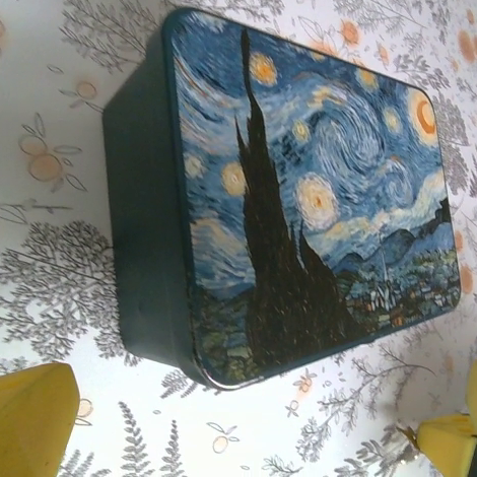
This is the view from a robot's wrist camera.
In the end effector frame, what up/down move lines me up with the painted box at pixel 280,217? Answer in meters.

Just 0.014 metres up.

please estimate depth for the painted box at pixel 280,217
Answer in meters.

About 0.145 metres from the camera.

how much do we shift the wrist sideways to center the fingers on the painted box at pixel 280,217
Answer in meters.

Roughly 0.004 metres to the right for the painted box at pixel 280,217.

